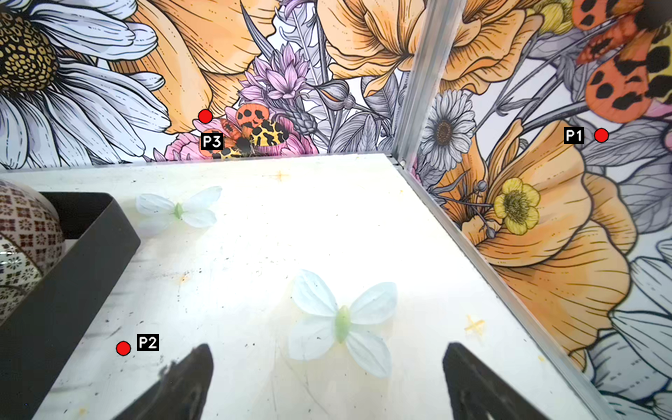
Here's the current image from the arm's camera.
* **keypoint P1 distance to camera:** 21 centimeters
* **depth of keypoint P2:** 18 centimeters
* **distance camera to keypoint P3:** 38 centimeters
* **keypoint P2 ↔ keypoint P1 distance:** 44 centimeters
